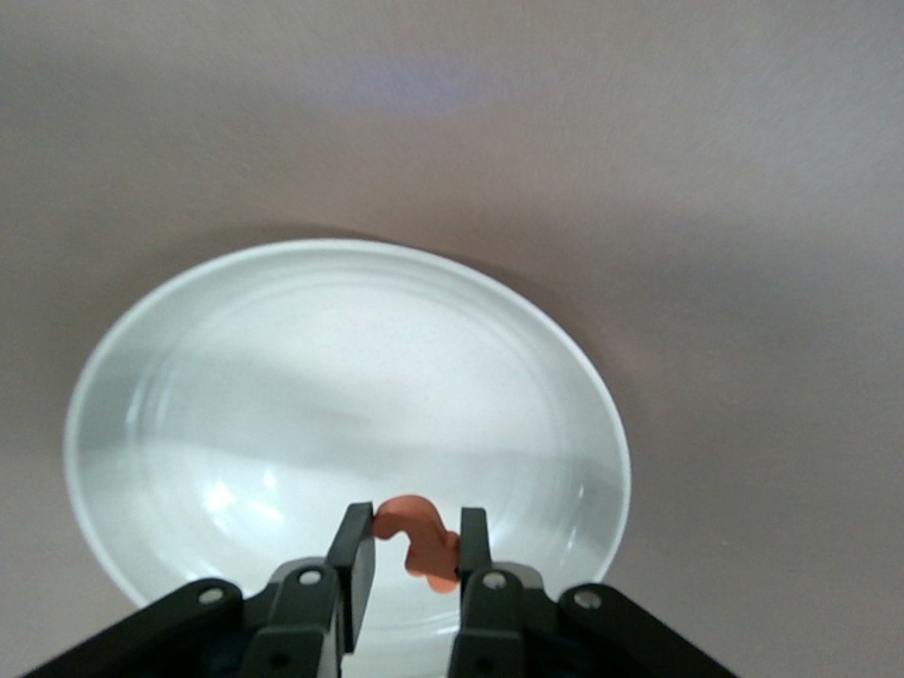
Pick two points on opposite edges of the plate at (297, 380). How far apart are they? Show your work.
Real size ~ 18.6 cm
Opposite edges: (67, 426), (616, 413)
Size in the image = sqrt((616 - 67)**2 + (426 - 413)**2) = 549 px
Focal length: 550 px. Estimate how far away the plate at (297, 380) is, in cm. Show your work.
Distance from the camera = focal length * real size / size in the image = 550 * 18.6 / 549 = 18.6 cm
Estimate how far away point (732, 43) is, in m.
0.162
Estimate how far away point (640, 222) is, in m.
0.182
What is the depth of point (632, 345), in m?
0.199
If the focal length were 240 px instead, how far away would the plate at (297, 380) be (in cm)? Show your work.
Distance from the camera = focal length * real size / size in the image = 240 * 18.6 / 549 = 8.1 cm
